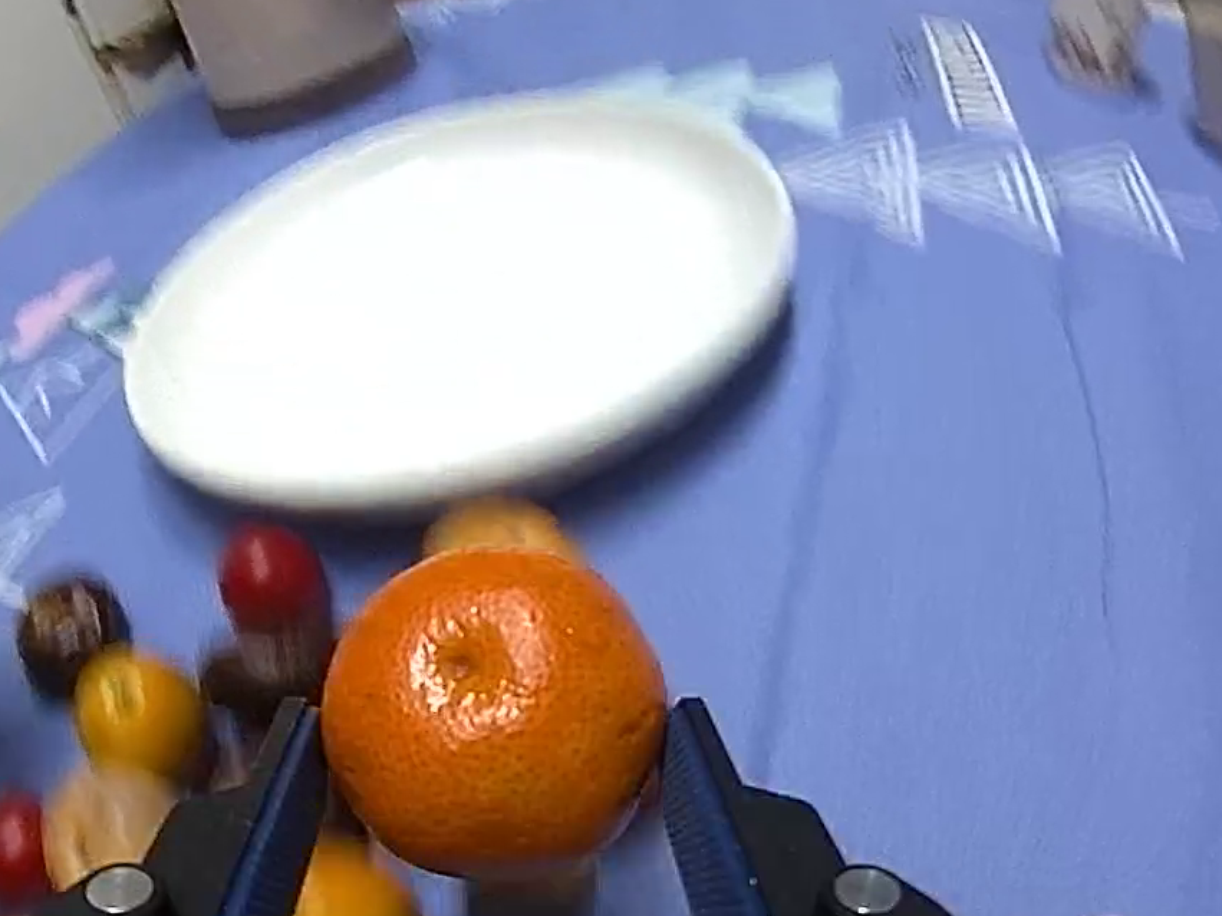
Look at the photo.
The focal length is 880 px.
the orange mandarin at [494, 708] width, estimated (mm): 46
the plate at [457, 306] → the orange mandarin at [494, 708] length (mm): 255
